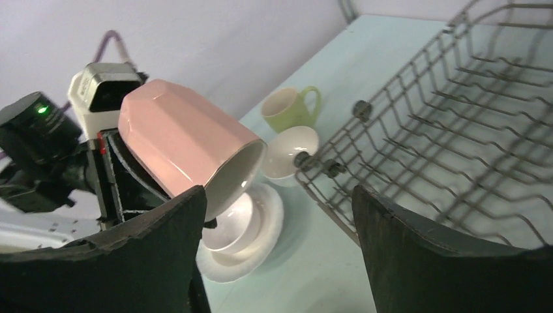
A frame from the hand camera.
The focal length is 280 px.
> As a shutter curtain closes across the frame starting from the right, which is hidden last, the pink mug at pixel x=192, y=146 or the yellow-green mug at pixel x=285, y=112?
The pink mug
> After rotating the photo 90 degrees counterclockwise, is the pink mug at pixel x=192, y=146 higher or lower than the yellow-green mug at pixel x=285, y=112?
Lower
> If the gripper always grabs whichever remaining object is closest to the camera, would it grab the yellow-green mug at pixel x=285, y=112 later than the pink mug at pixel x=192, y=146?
Yes
